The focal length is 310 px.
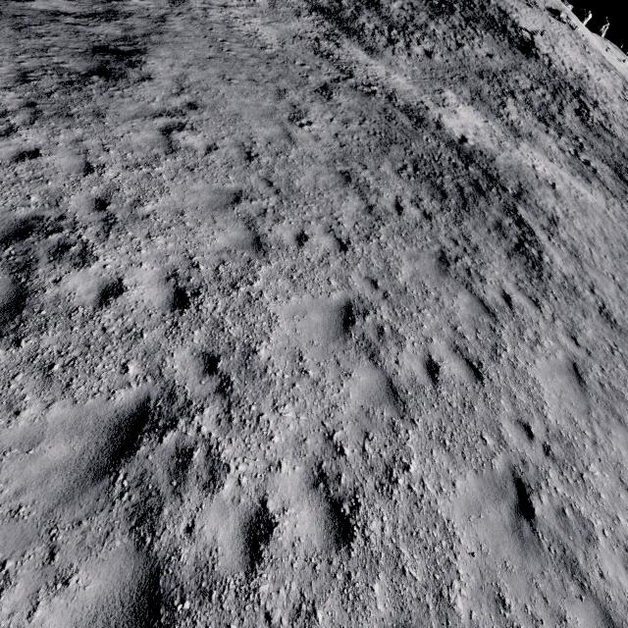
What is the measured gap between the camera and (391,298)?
279 inches

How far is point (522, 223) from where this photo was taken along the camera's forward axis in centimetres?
1201

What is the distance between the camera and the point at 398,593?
144 inches

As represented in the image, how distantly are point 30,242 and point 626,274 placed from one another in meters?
18.3

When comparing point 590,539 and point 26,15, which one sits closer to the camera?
point 590,539

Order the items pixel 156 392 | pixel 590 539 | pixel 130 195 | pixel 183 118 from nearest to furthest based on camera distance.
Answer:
1. pixel 156 392
2. pixel 590 539
3. pixel 130 195
4. pixel 183 118

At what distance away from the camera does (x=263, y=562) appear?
11.4 feet

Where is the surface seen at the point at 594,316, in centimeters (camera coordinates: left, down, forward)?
(-848, 7, 951)

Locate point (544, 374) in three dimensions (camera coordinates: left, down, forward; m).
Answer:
(-5.16, 1.35, 7.04)

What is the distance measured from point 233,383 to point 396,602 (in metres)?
3.32

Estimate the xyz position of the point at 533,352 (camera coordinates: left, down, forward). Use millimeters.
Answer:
(-5178, 915, 7414)

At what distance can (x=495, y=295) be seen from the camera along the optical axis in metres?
8.45

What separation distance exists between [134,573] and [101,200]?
626 cm

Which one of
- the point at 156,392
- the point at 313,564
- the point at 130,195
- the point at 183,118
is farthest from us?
the point at 183,118

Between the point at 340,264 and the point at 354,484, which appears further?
the point at 340,264

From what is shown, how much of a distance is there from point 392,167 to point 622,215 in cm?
1395

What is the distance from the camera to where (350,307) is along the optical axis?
651 cm

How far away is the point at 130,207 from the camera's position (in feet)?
20.9

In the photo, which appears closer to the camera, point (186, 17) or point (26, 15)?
point (26, 15)

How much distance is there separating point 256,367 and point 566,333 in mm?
8460

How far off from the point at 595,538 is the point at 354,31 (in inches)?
1148

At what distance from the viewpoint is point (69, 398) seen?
389cm

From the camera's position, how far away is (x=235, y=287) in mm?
5883
